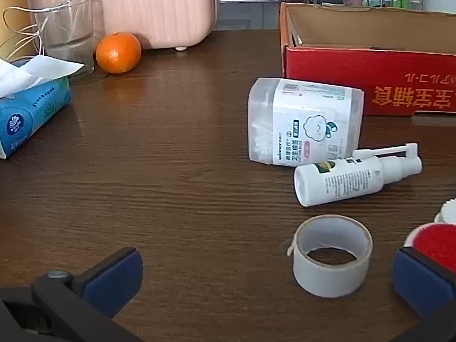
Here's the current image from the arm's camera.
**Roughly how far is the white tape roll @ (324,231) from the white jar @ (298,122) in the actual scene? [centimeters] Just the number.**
8.7

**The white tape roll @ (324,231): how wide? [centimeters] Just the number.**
4.4

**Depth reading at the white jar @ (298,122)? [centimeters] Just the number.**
28.5

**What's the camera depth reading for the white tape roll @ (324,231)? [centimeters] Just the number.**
23.4

